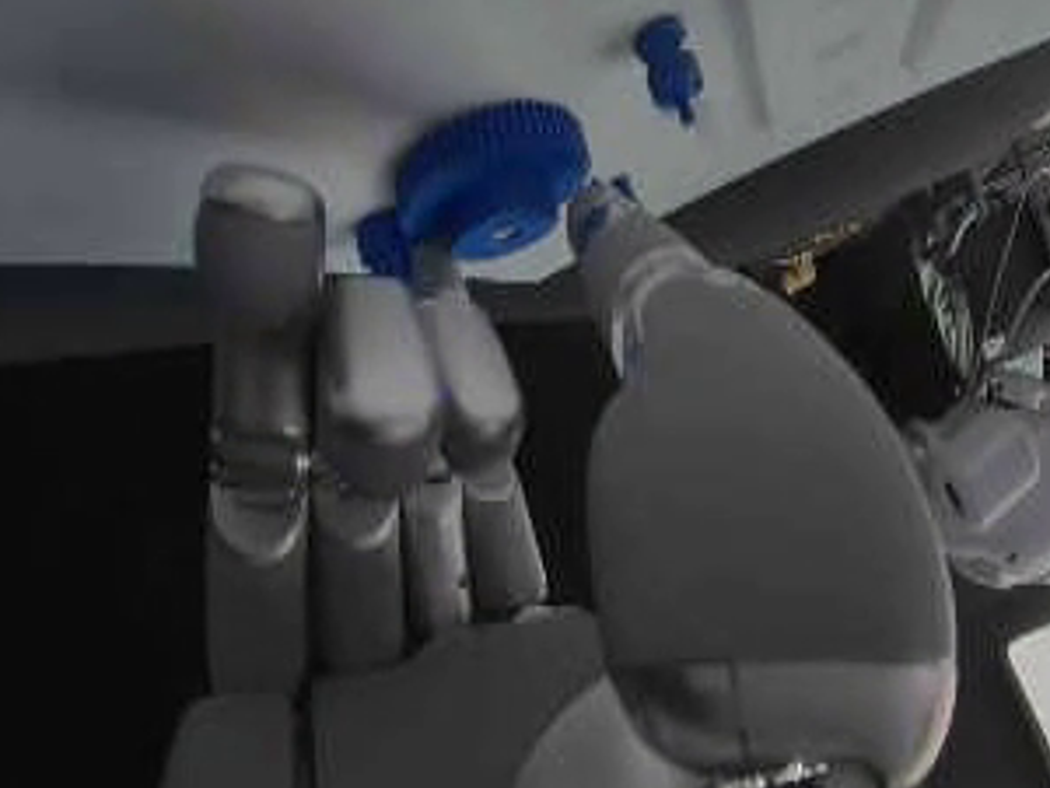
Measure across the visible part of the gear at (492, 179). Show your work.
Physical size: about 5.9 cm
Edge pixels: (388, 200), (591, 160)
Apparent size = sqrt((591 - 388)^2 + (200 - 160)^2) = 207 px
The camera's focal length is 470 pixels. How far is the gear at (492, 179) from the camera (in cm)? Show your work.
Depth = focal length * physical size / apparent size = 470 * 5.9 / 207 = 13.4 cm
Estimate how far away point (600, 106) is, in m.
0.134
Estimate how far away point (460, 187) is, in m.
0.125
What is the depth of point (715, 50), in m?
0.121
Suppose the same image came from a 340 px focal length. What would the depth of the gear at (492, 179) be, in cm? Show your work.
Depth = focal length * physical size / apparent size = 340 * 5.9 / 207 = 9.7 cm
